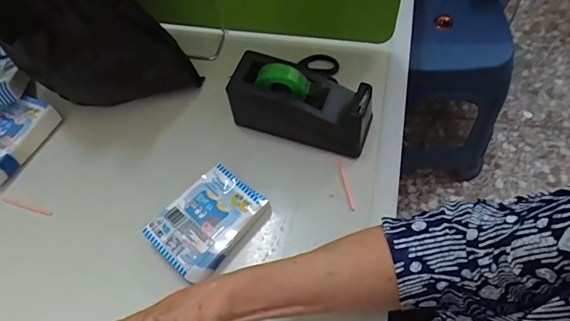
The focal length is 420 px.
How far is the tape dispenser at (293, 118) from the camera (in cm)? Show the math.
Edge pixels: (232, 75), (373, 116)
True size ≈ 15.7 cm
Size in the image = sqrt((373 - 232)^2 + (116 - 75)^2) = 147 px
Distance from the camera = focal length * true size / size in the image = 420 * 15.7 / 147 = 44.9 cm
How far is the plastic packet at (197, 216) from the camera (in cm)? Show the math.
Edge pixels: (167, 260), (247, 185)
True size ≈ 11.1 cm
Size in the image = sqrt((247 - 167)^2 + (260 - 185)^2) = 110 px
Distance from the camera = focal length * true size / size in the image = 420 * 11.1 / 110 = 42.4 cm
